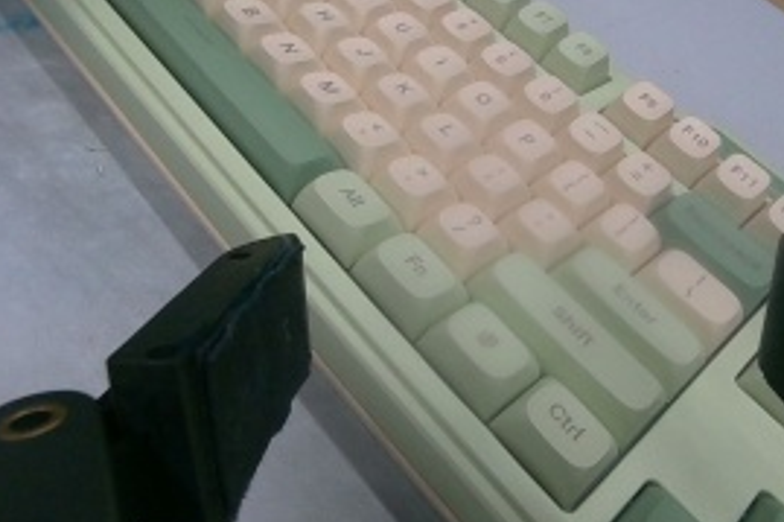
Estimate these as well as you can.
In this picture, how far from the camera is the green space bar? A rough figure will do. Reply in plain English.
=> About 16 cm.
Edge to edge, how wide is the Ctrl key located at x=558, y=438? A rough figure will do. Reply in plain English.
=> Roughly 2 cm.
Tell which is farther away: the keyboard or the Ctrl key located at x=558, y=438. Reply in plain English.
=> That's the keyboard.
